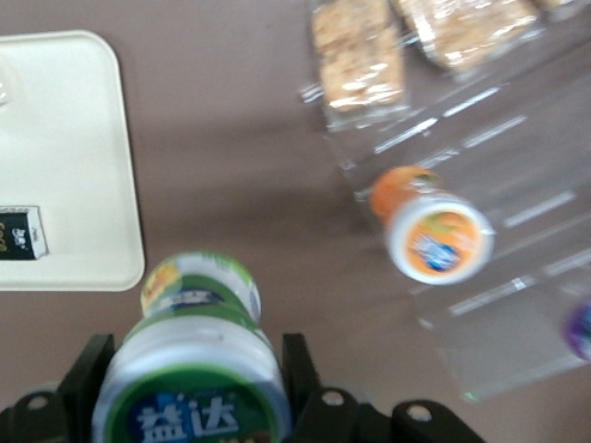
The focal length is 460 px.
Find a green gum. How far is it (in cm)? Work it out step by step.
Position in the image: (192, 383)
Edges: (109, 365), (278, 365)
Apparent span = 278 - 109 = 169 px
Real span ~ 4.6 cm
Distance = focal length * real span / apparent span = 460 * 4.6 / 169 = 12.5 cm
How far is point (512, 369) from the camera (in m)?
0.486
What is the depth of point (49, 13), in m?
0.426
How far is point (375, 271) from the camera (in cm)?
46.9
